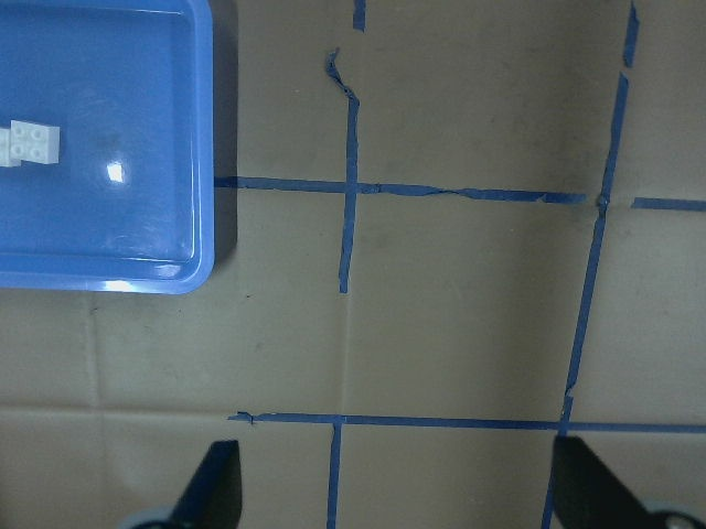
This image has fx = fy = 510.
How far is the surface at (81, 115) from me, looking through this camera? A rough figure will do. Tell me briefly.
The distance between the lens and the surface at (81, 115) is 45 cm.
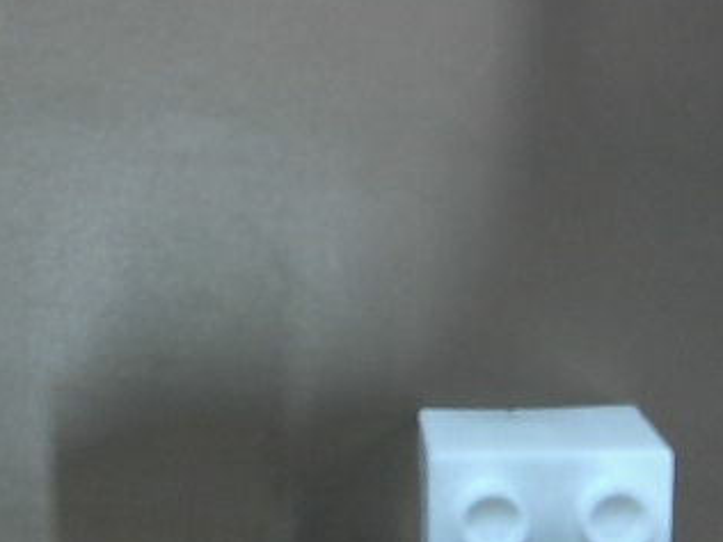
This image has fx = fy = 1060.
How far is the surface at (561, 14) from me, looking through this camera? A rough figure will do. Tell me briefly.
The distance between the lens and the surface at (561, 14) is 15 cm.
